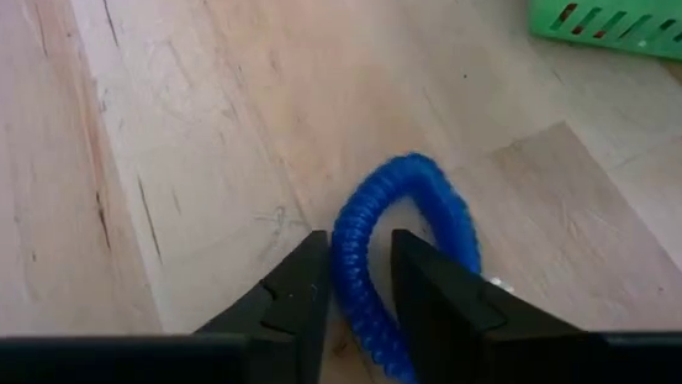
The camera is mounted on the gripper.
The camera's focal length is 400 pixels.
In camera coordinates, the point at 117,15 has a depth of 14.0 cm.
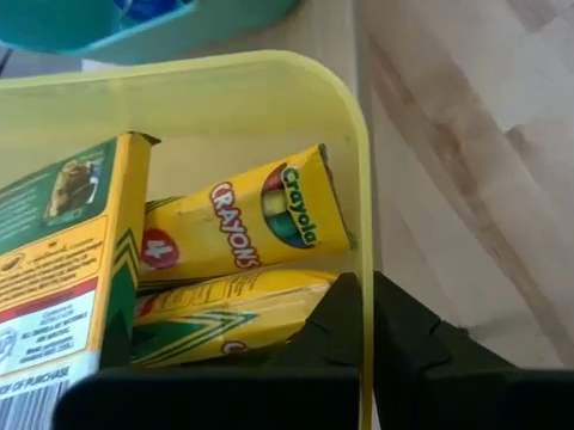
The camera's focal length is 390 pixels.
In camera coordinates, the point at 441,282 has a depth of 26.1 cm.
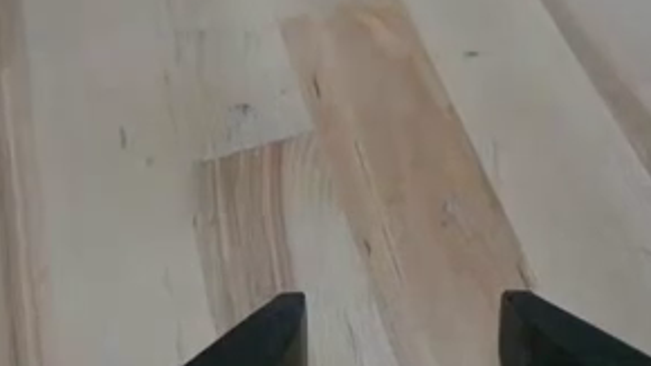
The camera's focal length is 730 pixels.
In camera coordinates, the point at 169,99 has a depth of 23.9 cm.
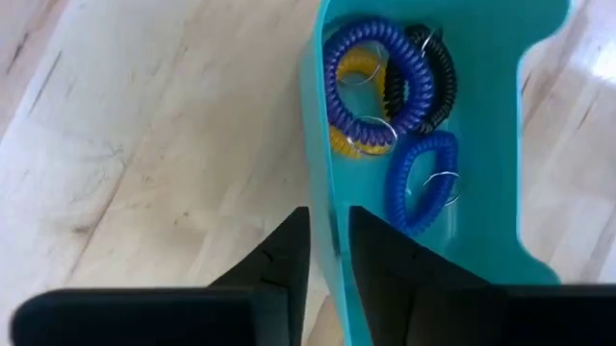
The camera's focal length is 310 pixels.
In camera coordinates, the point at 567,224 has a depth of 21.8 cm.
